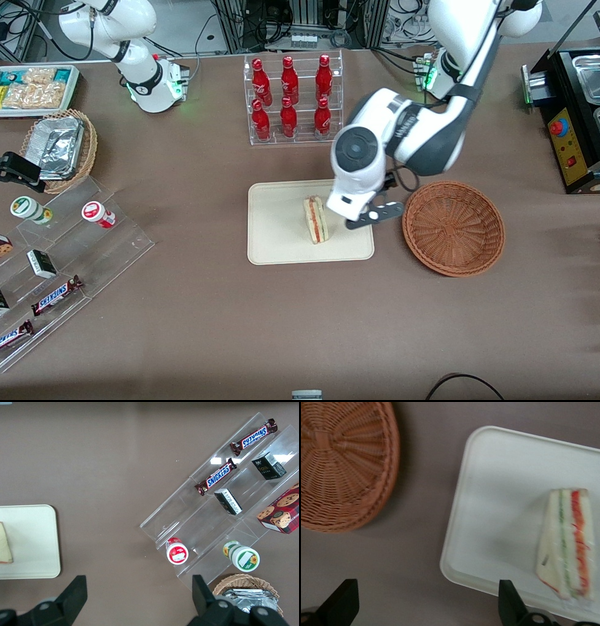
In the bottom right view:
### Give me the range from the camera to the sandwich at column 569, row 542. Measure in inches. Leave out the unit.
12.6

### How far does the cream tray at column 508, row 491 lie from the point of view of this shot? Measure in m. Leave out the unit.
0.358

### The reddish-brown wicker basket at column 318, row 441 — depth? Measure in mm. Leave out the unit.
388

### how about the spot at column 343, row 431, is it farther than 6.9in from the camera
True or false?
true

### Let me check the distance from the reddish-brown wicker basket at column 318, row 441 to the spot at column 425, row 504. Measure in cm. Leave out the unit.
20.8

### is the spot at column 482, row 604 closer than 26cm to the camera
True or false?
false

